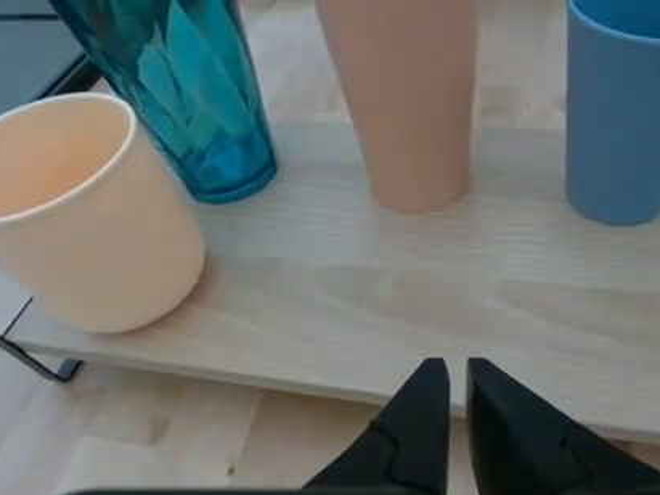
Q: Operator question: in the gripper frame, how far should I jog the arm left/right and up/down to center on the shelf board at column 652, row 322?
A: The gripper should go 10.5 cm right and 4.1 cm down.
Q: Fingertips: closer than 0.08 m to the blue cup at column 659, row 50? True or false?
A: False
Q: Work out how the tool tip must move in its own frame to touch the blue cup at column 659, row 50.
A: In the end effector's own frame, reaching the blue cup at column 659, row 50 takes a move of 8.2 cm right, 7.5 cm up and 11.5 cm forward.
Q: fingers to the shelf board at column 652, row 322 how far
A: About 17.2 cm straight-line.
